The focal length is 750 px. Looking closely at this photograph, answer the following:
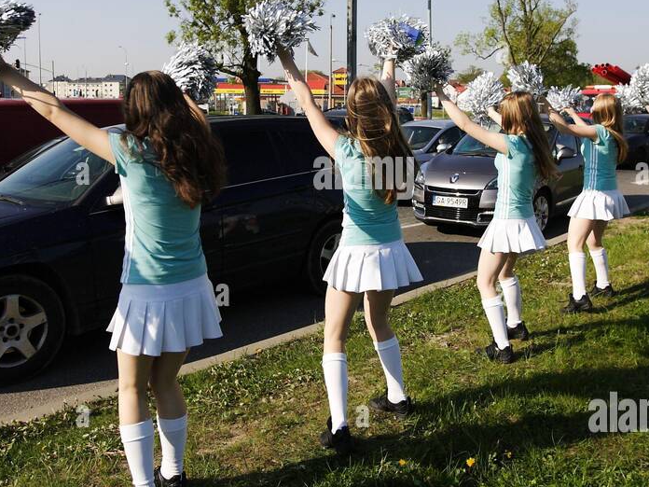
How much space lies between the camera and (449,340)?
5381 millimetres

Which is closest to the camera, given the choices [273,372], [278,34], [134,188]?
[134,188]

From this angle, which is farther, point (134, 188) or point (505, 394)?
point (505, 394)

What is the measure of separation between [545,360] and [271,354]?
72.3 inches

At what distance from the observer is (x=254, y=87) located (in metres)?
22.5

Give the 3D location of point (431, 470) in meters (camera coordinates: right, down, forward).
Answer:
(0.49, 1.04, 3.43)

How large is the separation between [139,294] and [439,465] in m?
1.60

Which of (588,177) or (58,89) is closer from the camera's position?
(588,177)

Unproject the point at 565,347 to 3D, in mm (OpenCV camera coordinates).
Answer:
(1650, 711, 5044)

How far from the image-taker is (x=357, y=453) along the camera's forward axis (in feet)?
12.1

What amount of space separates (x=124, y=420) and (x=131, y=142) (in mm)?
1154

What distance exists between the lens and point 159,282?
3.18 m

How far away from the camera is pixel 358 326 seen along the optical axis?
18.6 ft

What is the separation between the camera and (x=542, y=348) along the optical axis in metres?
5.12

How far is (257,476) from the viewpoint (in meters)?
3.56

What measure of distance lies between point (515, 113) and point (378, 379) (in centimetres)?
200

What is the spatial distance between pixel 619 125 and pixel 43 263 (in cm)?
508

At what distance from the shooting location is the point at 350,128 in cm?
373

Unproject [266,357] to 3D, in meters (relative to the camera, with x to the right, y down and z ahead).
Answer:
(-0.39, 0.77, 5.12)

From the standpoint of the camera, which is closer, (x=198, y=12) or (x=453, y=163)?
(x=453, y=163)

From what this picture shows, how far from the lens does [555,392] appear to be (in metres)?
4.30

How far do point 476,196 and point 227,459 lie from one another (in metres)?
6.66

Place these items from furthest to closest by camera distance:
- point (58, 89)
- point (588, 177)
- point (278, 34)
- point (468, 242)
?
point (58, 89)
point (468, 242)
point (588, 177)
point (278, 34)
